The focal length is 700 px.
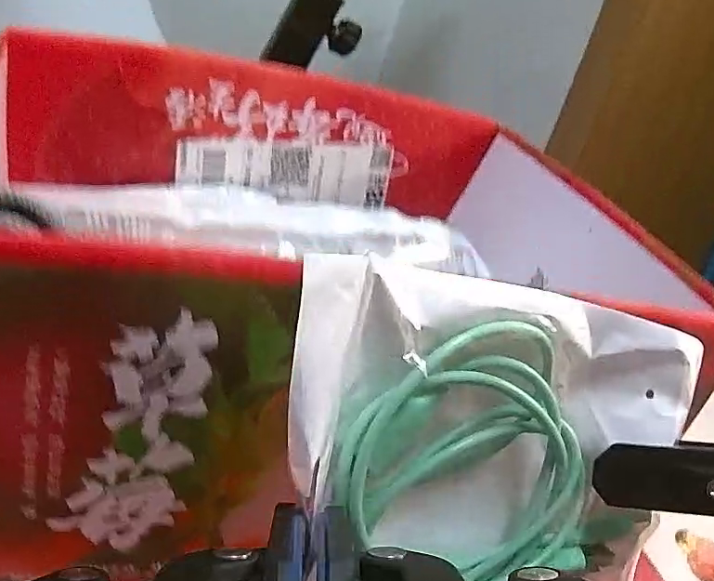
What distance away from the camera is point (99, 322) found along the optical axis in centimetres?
15.3

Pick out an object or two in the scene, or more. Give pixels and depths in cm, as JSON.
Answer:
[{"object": "white pouch", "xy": [625, 352], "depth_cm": 19.6}, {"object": "red strawberry box", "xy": [95, 399], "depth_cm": 16.4}]

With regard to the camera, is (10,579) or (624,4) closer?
(10,579)

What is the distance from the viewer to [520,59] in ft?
2.88

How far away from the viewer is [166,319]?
6.29 inches

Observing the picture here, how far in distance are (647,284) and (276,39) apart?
70.7 cm

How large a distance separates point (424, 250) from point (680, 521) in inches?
8.16

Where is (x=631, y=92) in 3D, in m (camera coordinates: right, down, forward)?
(0.313, -0.228, 0.726)

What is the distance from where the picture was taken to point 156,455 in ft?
0.60

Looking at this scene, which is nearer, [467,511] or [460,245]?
[467,511]

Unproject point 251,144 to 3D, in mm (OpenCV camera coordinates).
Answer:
(-57, -81, 375)

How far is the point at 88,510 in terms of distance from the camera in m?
0.18

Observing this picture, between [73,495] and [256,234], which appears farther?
[256,234]

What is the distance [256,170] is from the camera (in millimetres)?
383

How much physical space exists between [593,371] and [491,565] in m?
0.06

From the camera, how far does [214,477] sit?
0.20 m

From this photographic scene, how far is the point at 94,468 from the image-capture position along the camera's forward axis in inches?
6.96

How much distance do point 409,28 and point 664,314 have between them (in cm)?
104.6
